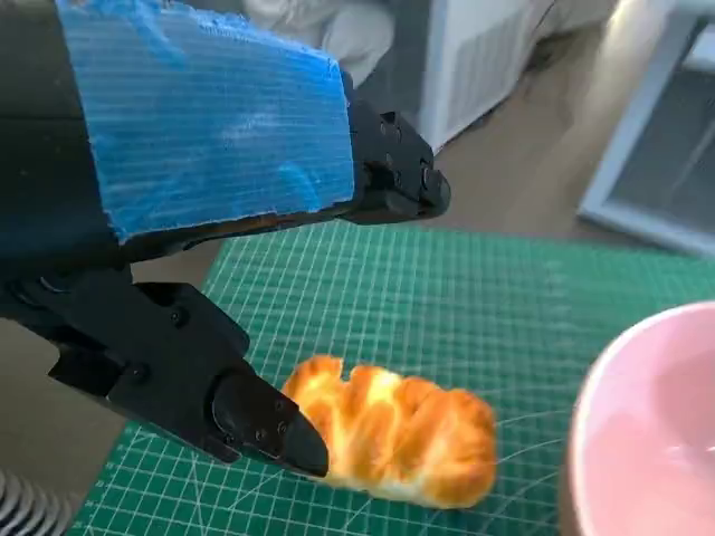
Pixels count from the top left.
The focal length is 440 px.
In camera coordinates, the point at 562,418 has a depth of 0.25 m.
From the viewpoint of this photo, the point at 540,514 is 0.22 m away.
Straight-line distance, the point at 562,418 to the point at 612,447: 0.06 m.
